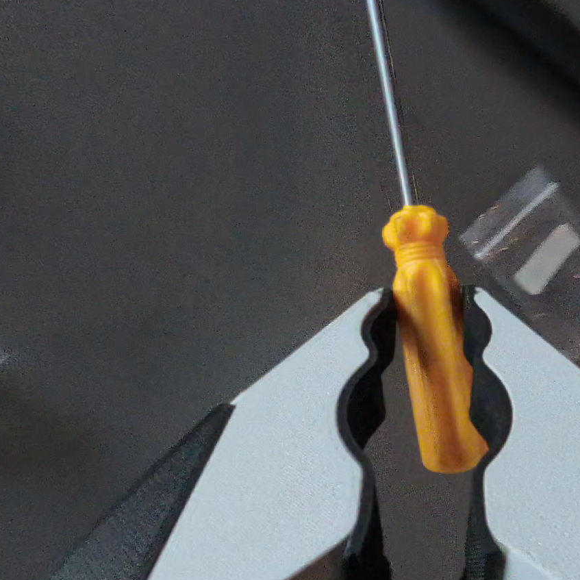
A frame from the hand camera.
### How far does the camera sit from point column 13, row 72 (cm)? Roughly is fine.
17 cm

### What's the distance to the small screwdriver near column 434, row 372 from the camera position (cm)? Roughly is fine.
13 cm

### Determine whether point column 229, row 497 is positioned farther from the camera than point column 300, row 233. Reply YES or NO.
NO

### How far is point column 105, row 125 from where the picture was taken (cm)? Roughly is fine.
17 cm

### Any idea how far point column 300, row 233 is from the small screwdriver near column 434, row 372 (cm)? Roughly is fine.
6 cm

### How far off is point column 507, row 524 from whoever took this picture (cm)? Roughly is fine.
7 cm

